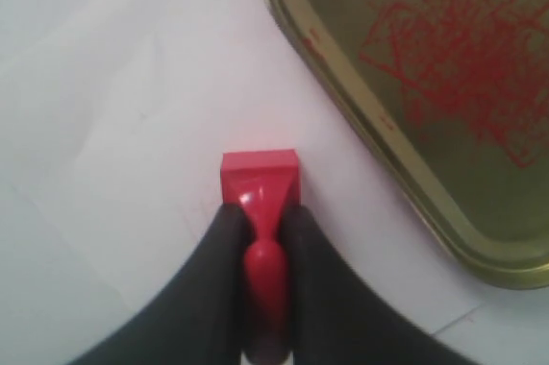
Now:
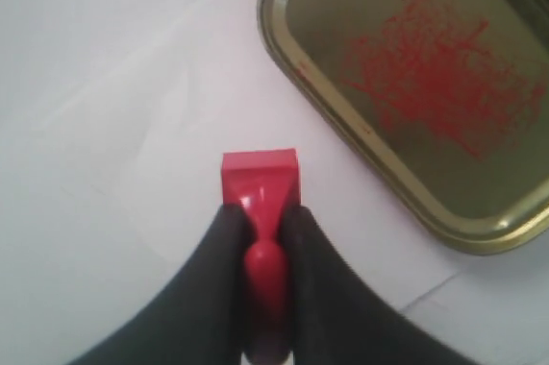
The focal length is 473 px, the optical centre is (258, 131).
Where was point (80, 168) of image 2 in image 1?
[4, 111]
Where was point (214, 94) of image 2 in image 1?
[205, 8]
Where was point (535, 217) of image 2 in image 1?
out of view
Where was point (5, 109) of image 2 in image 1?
out of view
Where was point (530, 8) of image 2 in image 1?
out of view
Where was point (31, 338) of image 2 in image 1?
out of view
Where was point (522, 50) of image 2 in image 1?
out of view
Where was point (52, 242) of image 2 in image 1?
out of view
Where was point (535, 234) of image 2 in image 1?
out of view
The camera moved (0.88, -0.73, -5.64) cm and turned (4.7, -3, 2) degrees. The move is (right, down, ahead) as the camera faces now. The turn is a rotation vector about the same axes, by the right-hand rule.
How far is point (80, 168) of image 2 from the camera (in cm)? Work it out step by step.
Match in image 1: (4, 111)
Lens distortion: small
Without the rotation = (4, 111) rotated by (-4.7, 3, -2) degrees = (35, 158)
Shift in x = 35 - 80 = -45 px
Pixels from centre = 35 - 258 = -223 px
Depth = (focal length * move right - pixels from centre * move ahead) / shift = (473 * 0.88 - (-223) * (-5.64)) / (-45) = (416.24 - 1257.72) / (-45) = -841.48 / (-45) = 18.7 cm
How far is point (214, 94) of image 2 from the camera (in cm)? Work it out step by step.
Match in image 1: (205, 8)
Lens distortion: small
Without the rotation = (205, 8) rotated by (-4.7, 3, -2) degrees = (227, 51)
Shift in y = 51 - 94 = -43 px
Pixels from centre = 51 - 131 = -80 px
Depth = (focal length * move down - pixels from centre * move ahead) / shift = (473 * (-0.73) - (-80) * (-5.64)) / (-43) = (-345.29 - 451.2) / (-43) = -796.49 / (-43) = 18.5 cm
